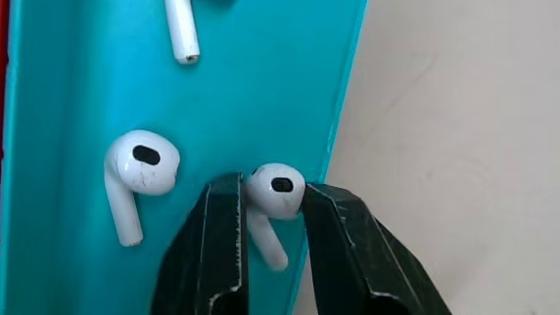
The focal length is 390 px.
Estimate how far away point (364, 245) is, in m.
0.069
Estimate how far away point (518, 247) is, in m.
0.137
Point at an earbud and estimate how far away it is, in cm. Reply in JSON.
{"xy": [141, 163], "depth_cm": 9.0}
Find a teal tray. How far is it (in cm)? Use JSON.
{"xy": [93, 70], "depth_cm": 8.7}
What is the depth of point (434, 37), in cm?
11.1
